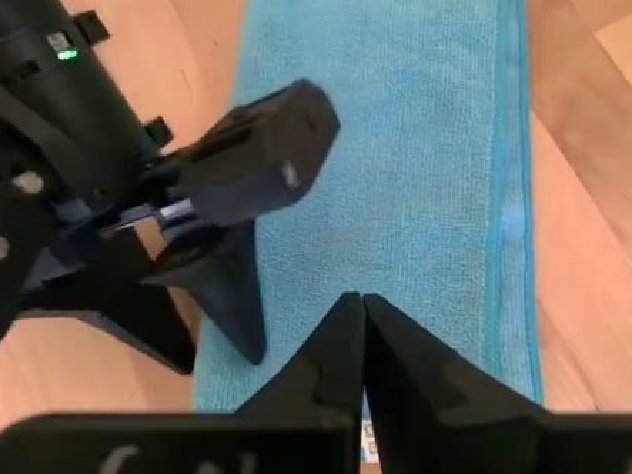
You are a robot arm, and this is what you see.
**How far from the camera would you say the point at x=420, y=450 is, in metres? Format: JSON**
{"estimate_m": 0.063}

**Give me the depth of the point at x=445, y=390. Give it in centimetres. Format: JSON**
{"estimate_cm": 6.0}

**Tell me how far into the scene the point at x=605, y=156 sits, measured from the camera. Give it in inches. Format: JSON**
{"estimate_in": 8.5}

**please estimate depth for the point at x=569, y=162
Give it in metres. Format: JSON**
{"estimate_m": 0.219}

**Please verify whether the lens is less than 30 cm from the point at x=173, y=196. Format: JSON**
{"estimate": true}

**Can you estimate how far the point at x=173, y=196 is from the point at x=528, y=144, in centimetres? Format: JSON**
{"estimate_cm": 16.9}

